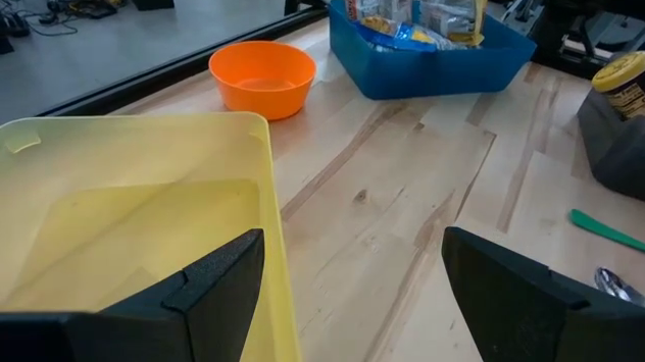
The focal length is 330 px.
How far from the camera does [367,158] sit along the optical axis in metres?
0.348

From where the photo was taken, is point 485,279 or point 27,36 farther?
point 27,36

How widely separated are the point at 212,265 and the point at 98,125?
9.07 inches

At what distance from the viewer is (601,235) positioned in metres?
0.301

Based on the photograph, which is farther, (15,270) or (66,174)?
(66,174)

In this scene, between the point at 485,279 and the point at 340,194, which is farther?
the point at 340,194

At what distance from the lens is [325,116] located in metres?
0.393

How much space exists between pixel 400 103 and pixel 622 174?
0.248 metres

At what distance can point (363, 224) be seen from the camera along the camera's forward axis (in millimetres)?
285

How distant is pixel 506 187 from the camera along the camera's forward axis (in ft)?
1.109

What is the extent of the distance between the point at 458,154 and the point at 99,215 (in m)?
0.351

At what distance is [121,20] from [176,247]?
2.862 m

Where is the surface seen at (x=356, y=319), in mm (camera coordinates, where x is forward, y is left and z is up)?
(226, -24, -96)

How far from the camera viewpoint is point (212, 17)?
8.680 ft

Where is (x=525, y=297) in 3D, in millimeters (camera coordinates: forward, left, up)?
(68, -43, -24)

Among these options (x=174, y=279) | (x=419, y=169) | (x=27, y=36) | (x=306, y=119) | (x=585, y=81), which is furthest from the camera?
(x=27, y=36)

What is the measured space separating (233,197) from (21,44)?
263.7cm

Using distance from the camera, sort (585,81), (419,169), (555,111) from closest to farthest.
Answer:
(419,169) < (555,111) < (585,81)

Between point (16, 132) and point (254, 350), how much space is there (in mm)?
217

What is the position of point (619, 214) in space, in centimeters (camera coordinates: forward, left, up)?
(32.5, -29.8, -3.4)

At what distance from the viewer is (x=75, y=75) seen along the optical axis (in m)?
1.872

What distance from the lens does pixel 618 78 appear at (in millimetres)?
340

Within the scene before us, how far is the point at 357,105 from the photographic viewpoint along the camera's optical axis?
1.373 ft
